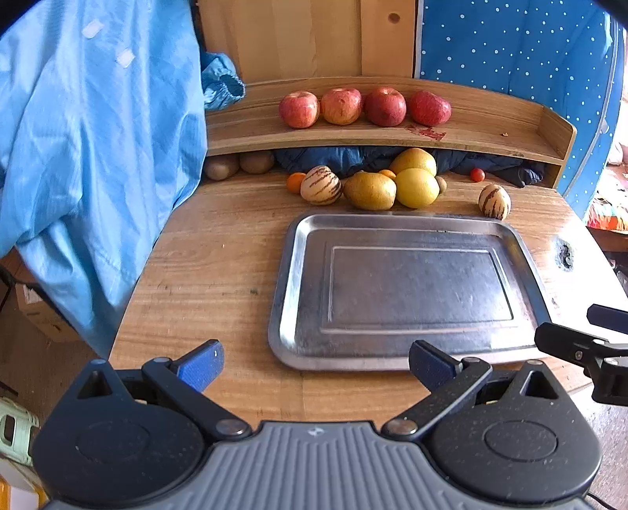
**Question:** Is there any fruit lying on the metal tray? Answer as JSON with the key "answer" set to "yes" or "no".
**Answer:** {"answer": "no"}

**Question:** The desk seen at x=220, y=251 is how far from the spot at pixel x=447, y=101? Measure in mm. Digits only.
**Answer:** 415

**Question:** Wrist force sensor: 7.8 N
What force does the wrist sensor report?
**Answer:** 7.8 N

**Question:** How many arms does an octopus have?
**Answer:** Eight

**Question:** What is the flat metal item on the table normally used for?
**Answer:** Holding or carrying things, such as food

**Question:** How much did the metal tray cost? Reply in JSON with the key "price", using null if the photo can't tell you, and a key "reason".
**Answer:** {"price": null, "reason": "The photo doesn't show what the tray cost."}

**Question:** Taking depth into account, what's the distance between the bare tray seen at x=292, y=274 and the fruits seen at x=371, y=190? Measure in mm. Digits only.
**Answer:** 142

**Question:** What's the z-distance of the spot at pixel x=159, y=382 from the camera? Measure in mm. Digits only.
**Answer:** 76

